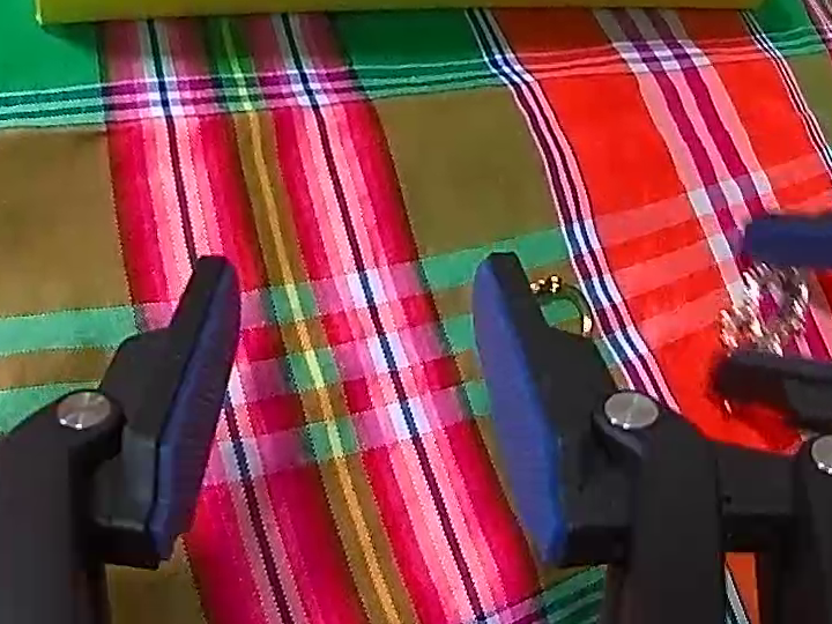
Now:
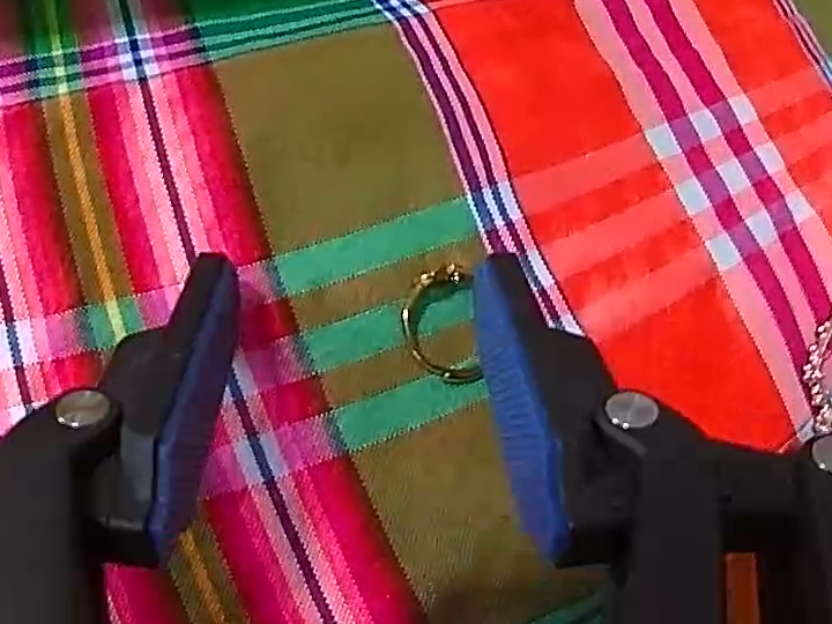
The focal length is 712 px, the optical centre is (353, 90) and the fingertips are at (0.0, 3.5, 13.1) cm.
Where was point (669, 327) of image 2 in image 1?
[701, 345]
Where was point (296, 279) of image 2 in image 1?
[437, 277]
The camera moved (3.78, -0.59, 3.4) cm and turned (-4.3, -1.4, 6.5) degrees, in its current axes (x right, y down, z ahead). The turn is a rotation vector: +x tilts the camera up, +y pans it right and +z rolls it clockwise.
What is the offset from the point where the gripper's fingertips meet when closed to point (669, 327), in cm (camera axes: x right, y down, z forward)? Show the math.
In image 1: (701, 345)
Lens distortion: too large to triangulate
Estimated depth ≈ 13.4 cm
Right of the camera ≈ 6.7 cm
Down from the camera ≈ 5.0 cm
From the fingertips = (right, down, depth) - fingertips = (6.7, 5.0, 13.4) - (0.0, 3.5, 13.1) = (6.7, 1.5, 0.3) cm
Would closing now pinch that exact spot? no
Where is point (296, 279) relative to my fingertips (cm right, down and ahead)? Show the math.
In image 1: (437, 277)
Lens distortion: small
With the camera's turn undone = (437, 277) rotated by (4.3, 1.4, -6.5) degrees = (471, 210)
Shift in x = 471 - 296 = 175 px
Pixels from centre = 471 - 353 = 118 px
Depth = (focal length × move right - pixels from centre × move ahead) / shift = (712 × 3.78 - 118 × 3.4) / 175 = (2691.36 - 401.2) / 175 = 2290.16 / 175 = 13.1 cm
Right of the camera = (x - centre x) × depth / focal length = (296 - 353) × 13.1 / 712 = -1.0 cm
Down from the camera = (y - centre y) × depth / focal length = (279 - 90) × 13.1 / 712 = 3.5 cm
From the fingertips = (right, down, depth) - fingertips = (-1.0, 3.5, 13.1) - (0.0, 3.5, 13.1) = (-1.0, 0.0, 0.0) cm
Would closing now pinch that exact spot? yes
